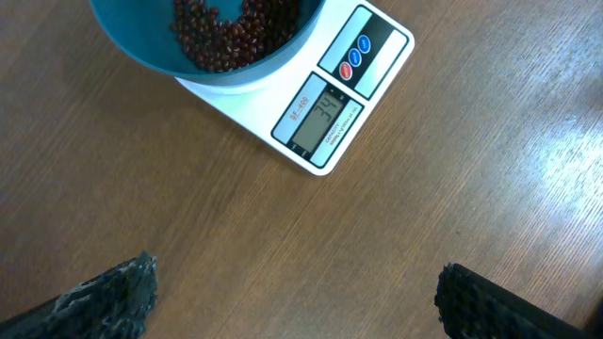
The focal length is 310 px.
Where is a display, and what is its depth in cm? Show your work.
Pixel: (327, 107)
Opposite edges: (301, 146), (334, 98)
Apparent span = √((334 − 301)² + (146 − 98)²) = 58 px
True span ≈ 5.1 cm
Distance from the camera = focal length × true span / apparent span = 310 × 5.1 / 58 = 27.3 cm
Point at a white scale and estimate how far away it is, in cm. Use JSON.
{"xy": [304, 108], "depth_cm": 26.8}
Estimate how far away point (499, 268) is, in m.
0.27
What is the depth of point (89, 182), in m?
0.30
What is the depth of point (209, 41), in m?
0.25
